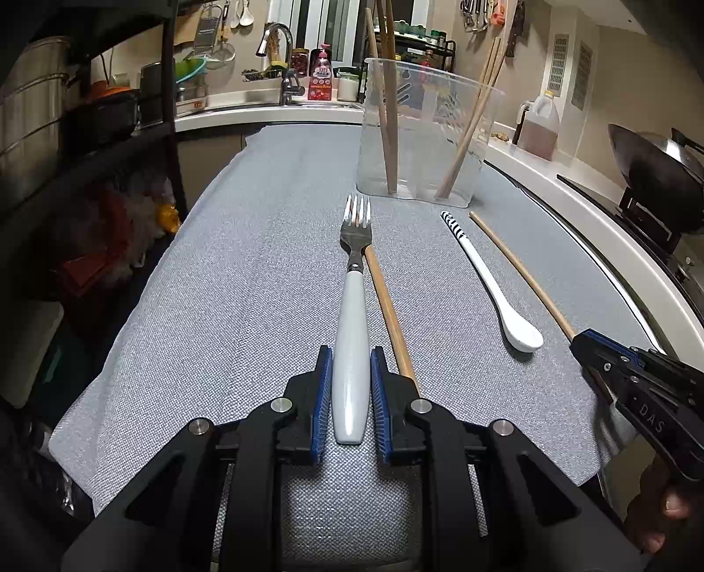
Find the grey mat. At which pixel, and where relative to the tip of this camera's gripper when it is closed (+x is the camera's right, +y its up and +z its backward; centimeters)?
[246,273], offset (-7.0, 4.3, -3.9)

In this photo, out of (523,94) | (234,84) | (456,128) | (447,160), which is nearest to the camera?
(456,128)

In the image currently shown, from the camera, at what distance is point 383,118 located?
0.23 metres

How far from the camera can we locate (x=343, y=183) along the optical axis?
0.31 meters

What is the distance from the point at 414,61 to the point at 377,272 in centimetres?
124.3

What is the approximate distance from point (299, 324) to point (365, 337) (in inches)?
1.47

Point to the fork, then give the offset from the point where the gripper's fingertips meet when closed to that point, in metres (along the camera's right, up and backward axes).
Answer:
(350, 334), offset (-0.001, 0.011, 0.002)

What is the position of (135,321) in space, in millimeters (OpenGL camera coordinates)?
(-135, -22, -127)

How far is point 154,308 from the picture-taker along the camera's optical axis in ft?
0.44

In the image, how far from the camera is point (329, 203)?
0.26 meters

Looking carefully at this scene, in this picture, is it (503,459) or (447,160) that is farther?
(447,160)

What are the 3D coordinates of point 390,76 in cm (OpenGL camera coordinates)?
(3.6, 20.1, -20.1)

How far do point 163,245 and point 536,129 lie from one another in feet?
4.05

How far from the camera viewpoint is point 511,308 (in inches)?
6.27

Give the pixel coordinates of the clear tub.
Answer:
(424,132)

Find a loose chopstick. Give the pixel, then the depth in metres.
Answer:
[387,308], 0.158 metres

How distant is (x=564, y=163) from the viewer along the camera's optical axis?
2.302 ft

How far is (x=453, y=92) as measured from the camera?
209 millimetres

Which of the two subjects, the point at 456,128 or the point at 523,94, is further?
the point at 523,94

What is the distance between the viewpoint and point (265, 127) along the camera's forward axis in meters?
0.59
